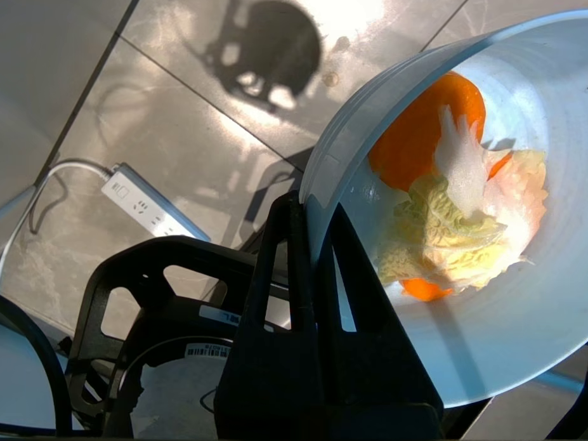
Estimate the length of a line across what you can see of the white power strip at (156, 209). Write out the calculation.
True size ≈ 6.2 cm
Endpoints: (143, 226), (166, 199)
Size in pixels = √((166 - 143)² + (226 - 199)²) = 35 px
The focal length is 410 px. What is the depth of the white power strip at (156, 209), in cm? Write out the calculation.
Distance = focal length · true size / size in pixels = 410 · 6.2 / 35 = 72.6 cm
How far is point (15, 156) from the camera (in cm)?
48.8
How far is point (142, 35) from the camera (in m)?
0.612
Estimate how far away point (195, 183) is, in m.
0.719
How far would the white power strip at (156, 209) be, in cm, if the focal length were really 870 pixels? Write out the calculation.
Distance = focal length · true size / size in pixels = 870 · 6.2 / 35 = 154.1 cm
